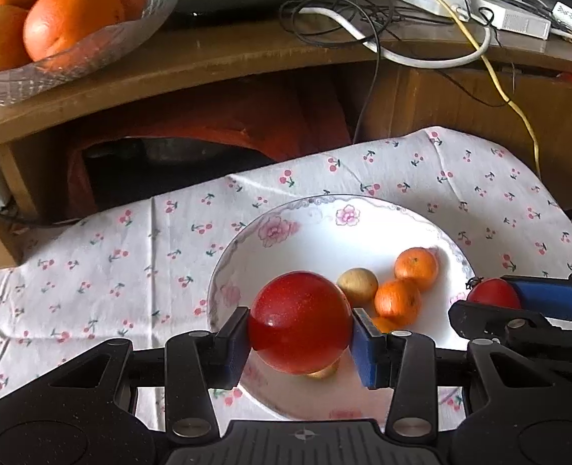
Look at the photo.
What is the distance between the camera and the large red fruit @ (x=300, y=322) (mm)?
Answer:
Approximately 130 mm.
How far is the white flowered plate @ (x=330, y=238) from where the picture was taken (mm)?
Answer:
Approximately 296 mm.
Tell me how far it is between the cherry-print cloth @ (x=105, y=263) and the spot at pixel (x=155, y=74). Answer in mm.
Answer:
Approximately 165 mm.
